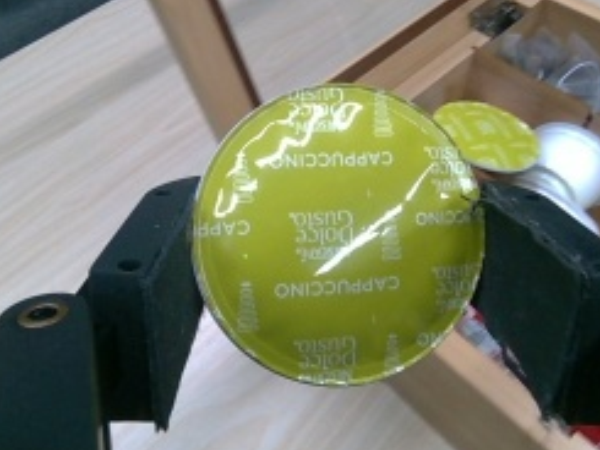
> How wide is the yellow-green foil lid at 336,243 where the fingers would close on it?
0.047 m
> Let me know the depth of the yellow-green foil lid at 336,243.
0.082 m
